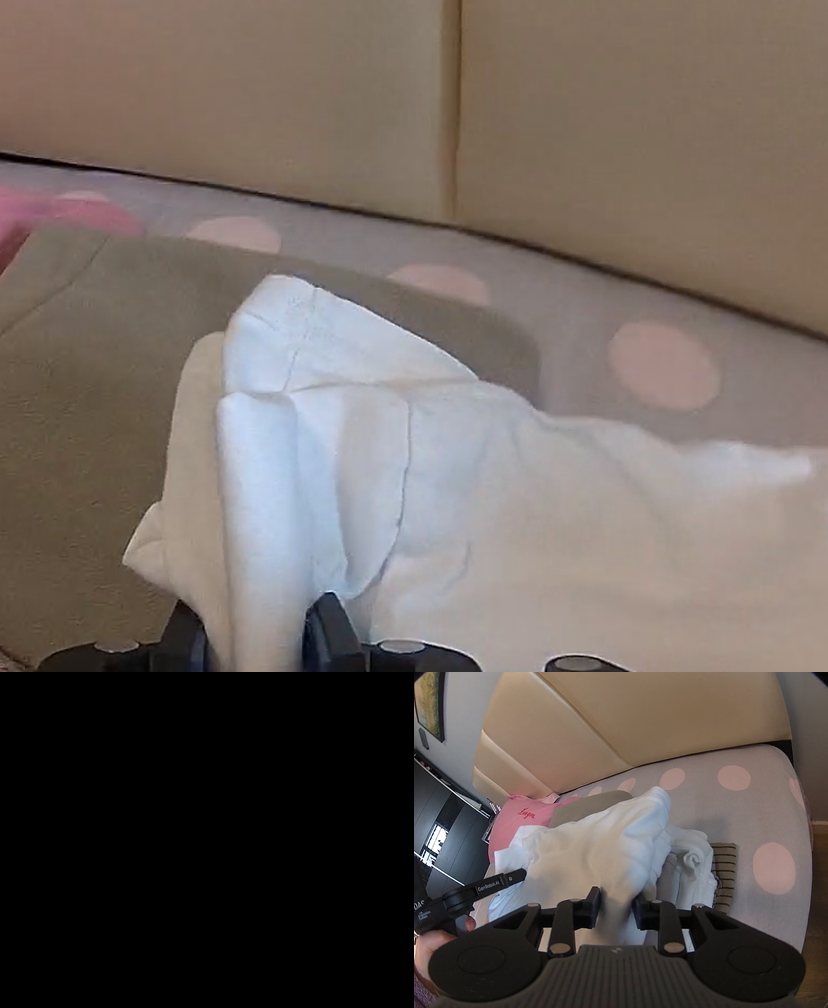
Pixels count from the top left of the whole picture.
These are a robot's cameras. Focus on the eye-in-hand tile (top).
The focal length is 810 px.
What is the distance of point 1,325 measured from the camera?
0.909 ft

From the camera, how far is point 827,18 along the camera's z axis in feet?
1.060

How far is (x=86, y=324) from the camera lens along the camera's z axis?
27.6cm

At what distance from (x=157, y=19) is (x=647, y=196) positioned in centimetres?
29.1

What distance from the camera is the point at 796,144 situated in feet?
1.214

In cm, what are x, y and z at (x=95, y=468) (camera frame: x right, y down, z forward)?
(-9.1, 3.7, 21.8)

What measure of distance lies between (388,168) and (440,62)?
7.4 cm

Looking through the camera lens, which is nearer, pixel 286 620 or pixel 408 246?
pixel 286 620

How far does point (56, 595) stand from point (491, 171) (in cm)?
32.5

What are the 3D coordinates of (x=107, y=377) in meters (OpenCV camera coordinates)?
(-0.100, 0.013, 0.252)

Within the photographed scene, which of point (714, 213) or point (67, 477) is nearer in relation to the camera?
point (67, 477)

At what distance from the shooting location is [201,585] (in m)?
0.133

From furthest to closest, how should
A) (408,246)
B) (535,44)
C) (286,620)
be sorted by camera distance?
(408,246), (535,44), (286,620)

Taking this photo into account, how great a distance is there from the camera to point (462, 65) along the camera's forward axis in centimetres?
40.2

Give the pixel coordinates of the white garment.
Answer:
(585, 523)

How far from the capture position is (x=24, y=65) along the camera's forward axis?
0.477 m

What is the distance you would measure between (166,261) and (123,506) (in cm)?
13.4

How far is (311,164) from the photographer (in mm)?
465
